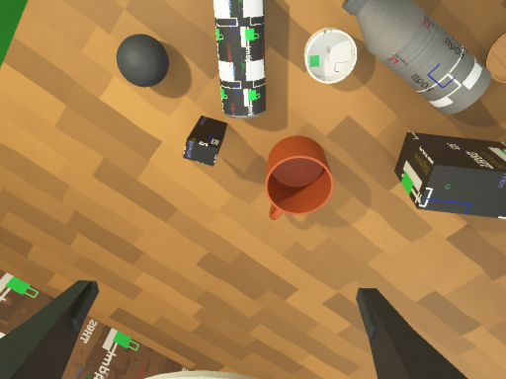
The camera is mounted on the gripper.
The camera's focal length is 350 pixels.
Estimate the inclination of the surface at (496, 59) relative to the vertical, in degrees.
90
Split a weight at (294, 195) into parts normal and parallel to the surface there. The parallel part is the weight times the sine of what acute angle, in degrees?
89
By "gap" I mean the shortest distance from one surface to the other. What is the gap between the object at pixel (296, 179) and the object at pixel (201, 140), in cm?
6.5
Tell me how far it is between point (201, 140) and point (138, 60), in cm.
10.7
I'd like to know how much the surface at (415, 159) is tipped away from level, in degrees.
90
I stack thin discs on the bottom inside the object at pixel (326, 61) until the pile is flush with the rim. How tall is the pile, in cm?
2.6
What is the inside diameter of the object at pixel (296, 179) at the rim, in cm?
7.8
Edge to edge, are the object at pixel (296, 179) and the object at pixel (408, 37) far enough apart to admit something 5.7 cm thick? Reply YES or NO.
YES
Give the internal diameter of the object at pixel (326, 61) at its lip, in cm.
5.2
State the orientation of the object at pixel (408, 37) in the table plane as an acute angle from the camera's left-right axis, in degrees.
35
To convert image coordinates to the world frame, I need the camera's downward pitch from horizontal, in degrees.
60
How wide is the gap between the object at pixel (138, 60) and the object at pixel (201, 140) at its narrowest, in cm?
6.3
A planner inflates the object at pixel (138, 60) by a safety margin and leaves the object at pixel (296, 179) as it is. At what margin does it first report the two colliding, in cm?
16.2
